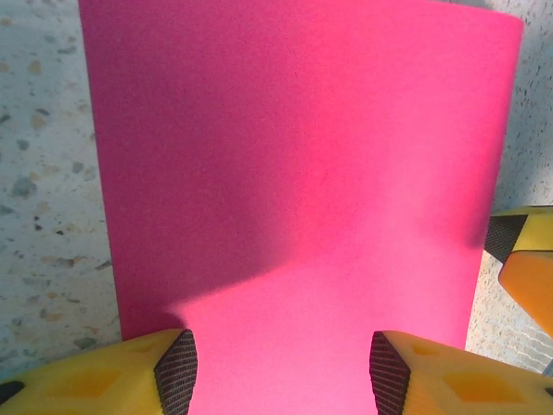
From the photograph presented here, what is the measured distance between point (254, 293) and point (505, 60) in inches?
6.00

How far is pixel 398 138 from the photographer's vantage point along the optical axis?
127 millimetres

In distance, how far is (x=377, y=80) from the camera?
0.112 metres

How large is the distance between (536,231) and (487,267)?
0.044m

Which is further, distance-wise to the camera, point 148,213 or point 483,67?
point 483,67

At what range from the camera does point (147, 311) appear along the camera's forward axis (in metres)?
0.084

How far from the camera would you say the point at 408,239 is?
0.149m

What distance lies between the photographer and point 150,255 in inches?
3.18

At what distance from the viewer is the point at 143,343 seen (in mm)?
79

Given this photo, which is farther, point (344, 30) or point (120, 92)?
point (344, 30)

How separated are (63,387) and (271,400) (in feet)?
0.251

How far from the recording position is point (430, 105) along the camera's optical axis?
0.439 feet

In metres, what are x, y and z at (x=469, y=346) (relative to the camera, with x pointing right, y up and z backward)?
(0.128, -0.093, -0.237)

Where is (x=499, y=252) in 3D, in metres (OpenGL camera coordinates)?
(0.120, -0.024, -0.192)

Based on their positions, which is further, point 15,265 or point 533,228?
point 533,228

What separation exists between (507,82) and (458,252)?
8.4 cm

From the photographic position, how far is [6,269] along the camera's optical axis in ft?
0.210

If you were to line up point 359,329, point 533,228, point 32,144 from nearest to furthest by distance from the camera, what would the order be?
point 32,144 < point 359,329 < point 533,228

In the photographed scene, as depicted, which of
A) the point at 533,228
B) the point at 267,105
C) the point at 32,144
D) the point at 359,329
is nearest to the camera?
the point at 32,144

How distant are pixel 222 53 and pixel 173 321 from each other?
0.211ft

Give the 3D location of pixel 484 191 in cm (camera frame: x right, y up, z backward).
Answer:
(10.7, 0.8, -18.4)

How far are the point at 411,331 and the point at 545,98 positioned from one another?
0.157 m

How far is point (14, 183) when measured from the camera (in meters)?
0.062
